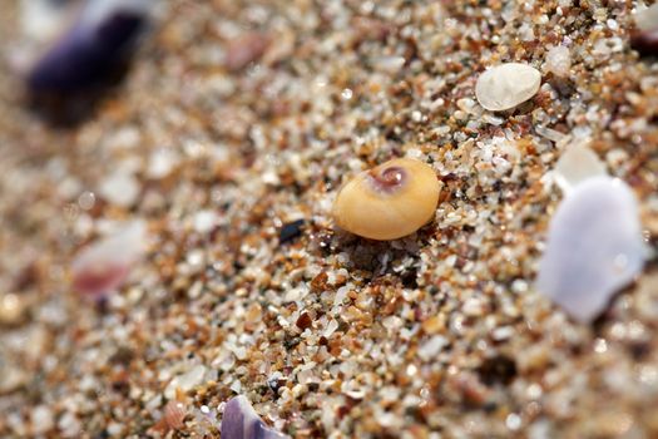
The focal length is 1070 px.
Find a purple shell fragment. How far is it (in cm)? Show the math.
Location: (592, 247)
Opposite edges: (570, 314), (614, 178)
Size in pixels = √((614 − 570)² + (314 − 178)²) = 143 px
Actual size ≈ 1.5 cm
Distance from the camera = focal length × actual size / size in pixels = 1070 × 1.5 / 143 = 11.2 cm
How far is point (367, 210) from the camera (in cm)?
12.9
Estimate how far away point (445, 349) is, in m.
0.118
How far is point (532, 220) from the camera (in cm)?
12.1
